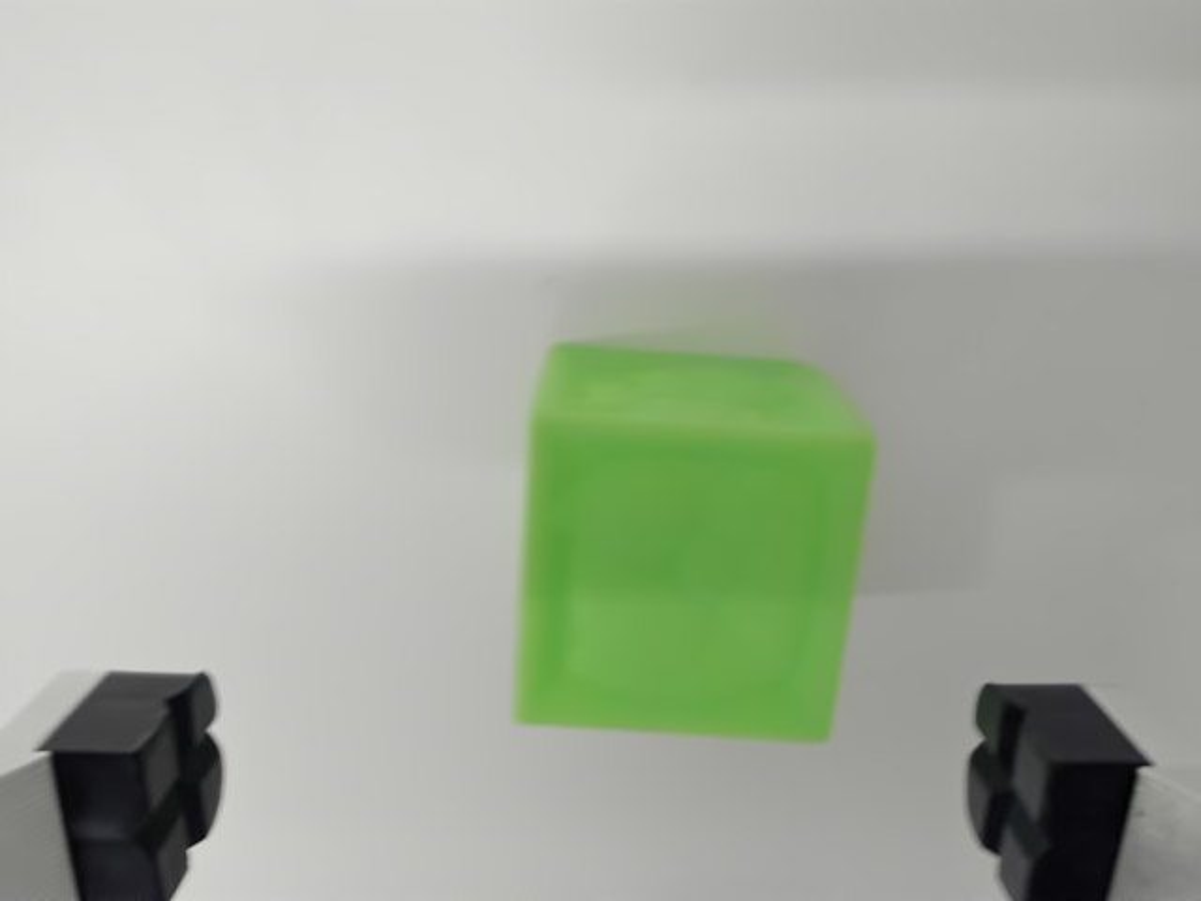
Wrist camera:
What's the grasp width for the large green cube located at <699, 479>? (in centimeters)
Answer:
About 5.4 centimeters
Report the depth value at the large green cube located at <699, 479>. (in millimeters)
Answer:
About 152 millimeters
